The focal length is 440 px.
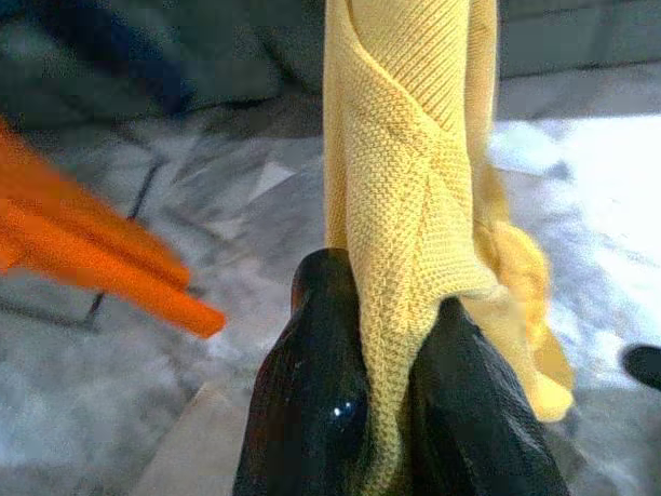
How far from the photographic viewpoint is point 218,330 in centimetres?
95.3

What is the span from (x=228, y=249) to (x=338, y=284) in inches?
40.31

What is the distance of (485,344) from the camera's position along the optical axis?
63 millimetres

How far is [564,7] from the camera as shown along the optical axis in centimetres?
80.4

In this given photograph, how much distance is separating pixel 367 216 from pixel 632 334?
2.831ft

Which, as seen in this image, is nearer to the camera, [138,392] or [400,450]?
[400,450]

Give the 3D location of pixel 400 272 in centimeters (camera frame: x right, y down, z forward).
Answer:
(1.0, 0.4, 6.2)

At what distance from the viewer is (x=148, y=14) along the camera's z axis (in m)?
0.95

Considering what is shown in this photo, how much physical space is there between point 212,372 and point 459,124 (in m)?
0.96

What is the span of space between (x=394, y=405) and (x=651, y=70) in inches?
46.50

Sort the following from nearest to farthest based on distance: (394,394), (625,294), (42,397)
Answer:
(394,394)
(625,294)
(42,397)

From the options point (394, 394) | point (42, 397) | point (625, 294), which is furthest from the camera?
point (42, 397)

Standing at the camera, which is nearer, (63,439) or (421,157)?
(421,157)

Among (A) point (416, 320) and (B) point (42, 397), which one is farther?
(B) point (42, 397)

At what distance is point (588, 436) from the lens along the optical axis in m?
0.69

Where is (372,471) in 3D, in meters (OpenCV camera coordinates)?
(0.006, 0.031, 0.060)

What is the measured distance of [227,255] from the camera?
1055mm

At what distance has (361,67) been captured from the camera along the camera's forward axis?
7.7 centimetres

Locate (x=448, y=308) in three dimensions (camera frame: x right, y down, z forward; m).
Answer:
(0.018, 0.009, 0.067)

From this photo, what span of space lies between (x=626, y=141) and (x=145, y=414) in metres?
1.18

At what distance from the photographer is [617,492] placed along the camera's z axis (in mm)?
652

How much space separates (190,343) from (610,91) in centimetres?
109.2

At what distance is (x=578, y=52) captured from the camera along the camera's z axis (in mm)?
899
